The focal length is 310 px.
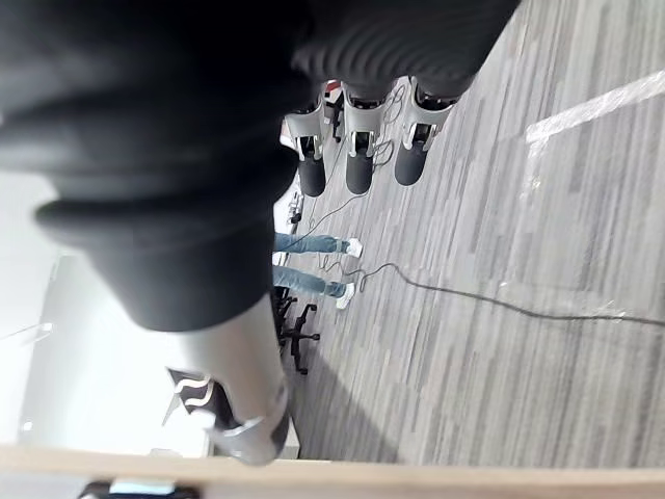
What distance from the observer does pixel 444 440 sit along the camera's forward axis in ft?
3.38

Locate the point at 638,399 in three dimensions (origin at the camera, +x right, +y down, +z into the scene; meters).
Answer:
(0.595, 0.262, 0.583)

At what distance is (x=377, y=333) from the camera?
1586mm

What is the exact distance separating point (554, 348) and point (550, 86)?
73.6cm

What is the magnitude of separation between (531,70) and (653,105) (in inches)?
16.75

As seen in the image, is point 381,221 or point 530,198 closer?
point 530,198

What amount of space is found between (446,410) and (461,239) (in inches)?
22.91

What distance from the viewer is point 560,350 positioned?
742 mm

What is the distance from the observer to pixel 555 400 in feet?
2.40

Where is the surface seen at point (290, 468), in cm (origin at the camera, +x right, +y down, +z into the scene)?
(-1.9, 12.6, 19.2)

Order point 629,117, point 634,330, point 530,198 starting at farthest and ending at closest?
point 530,198, point 629,117, point 634,330

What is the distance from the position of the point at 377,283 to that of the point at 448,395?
0.73m

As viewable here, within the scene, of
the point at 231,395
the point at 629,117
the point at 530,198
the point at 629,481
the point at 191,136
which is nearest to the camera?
the point at 191,136

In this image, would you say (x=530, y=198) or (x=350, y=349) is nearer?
(x=530, y=198)

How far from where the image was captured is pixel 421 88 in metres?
0.11

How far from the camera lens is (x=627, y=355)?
615mm

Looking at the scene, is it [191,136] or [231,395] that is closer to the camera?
[191,136]

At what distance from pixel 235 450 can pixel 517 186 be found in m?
1.09

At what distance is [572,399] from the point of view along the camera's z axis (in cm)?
69.8

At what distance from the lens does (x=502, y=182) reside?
39.80 inches

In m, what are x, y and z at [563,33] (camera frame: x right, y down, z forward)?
(0.694, -0.649, 0.897)

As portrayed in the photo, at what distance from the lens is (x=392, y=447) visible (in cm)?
129.0

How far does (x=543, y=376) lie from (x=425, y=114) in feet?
2.87
